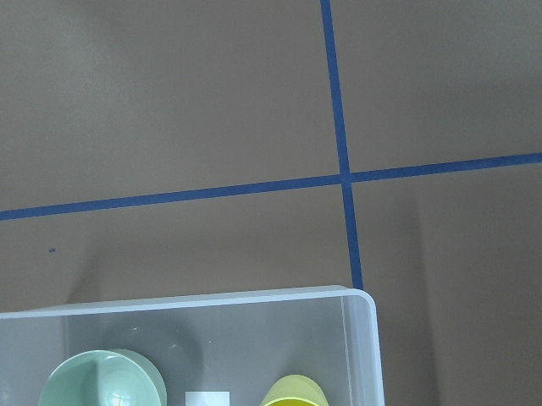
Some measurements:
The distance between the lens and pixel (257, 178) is 41cm.
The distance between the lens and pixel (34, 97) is 44cm.
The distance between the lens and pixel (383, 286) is 39cm.
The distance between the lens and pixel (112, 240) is 42cm.
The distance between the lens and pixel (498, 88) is 39cm.
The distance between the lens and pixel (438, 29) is 40cm.
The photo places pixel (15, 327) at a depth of 42cm.
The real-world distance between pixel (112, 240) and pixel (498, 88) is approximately 43cm.
